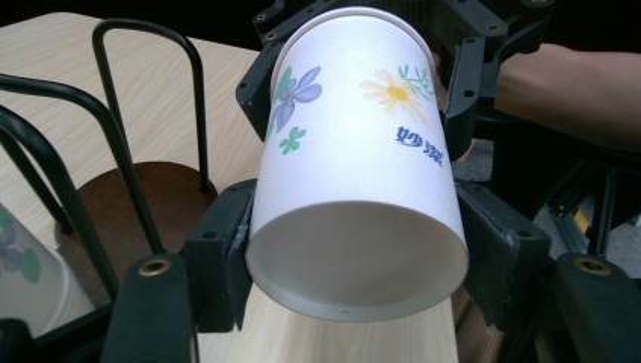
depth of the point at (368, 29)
about 0.095 meters
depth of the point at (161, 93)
about 0.381 meters
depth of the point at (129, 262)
about 0.205 meters
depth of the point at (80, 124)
about 0.318 meters
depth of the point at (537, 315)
about 0.064 meters
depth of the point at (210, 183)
about 0.267 meters
